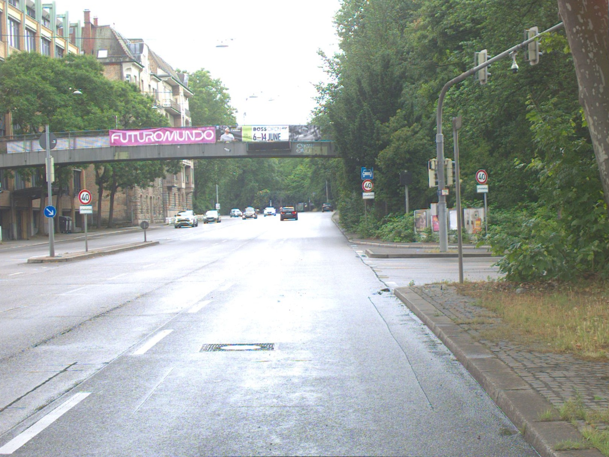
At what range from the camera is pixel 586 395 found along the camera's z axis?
986 cm

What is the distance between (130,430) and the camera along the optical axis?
9.13 m

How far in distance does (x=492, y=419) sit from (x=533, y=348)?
3405 mm

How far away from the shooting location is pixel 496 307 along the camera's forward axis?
59.6 ft

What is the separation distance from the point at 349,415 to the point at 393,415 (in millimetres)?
333

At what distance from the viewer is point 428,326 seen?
55.9ft

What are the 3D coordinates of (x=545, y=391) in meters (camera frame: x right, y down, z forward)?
(1.85, 1.25, 10.04)

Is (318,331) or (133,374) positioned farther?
(318,331)

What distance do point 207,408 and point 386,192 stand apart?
53.5m

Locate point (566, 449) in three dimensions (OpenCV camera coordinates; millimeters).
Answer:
(1549, 1302, 7723)

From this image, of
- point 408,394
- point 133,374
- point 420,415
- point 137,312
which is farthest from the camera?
point 137,312

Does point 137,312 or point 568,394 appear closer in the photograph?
point 568,394

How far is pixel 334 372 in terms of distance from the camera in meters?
12.3

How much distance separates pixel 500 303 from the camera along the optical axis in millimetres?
18450

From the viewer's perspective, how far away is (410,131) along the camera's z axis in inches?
2382

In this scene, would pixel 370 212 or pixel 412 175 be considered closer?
pixel 412 175

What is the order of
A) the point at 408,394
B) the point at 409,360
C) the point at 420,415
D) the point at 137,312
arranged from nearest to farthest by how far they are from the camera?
the point at 420,415 < the point at 408,394 < the point at 409,360 < the point at 137,312

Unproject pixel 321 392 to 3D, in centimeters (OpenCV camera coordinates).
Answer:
(14, 139, 1108)

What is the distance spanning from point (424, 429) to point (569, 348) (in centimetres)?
377

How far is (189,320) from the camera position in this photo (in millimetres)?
18617

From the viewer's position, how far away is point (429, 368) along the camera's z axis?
12429mm

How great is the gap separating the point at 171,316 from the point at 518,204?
40718 millimetres

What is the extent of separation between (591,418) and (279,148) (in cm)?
6630
